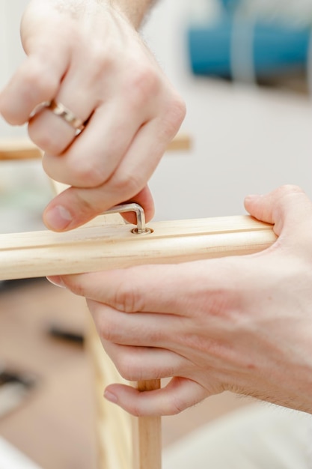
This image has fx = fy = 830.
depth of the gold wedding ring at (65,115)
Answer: approx. 37.4 centimetres
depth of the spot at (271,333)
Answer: approx. 41.9 centimetres
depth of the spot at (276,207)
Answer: approx. 44.5 centimetres
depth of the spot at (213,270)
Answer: approx. 40.5 centimetres
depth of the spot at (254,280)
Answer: approx. 40.7 centimetres
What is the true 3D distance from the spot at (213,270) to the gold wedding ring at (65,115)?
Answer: approx. 10.4 centimetres
